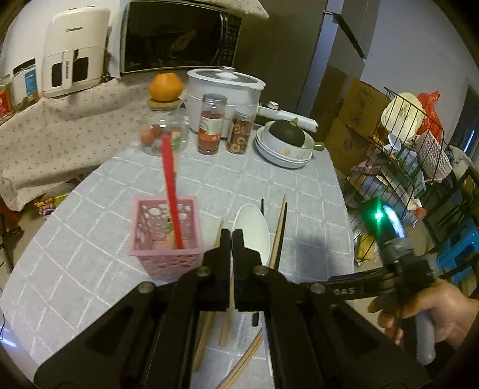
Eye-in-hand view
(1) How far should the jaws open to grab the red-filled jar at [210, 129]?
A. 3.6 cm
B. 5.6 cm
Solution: B
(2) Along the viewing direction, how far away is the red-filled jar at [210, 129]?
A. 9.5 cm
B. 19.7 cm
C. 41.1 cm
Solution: C
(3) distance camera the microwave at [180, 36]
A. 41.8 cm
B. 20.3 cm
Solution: A
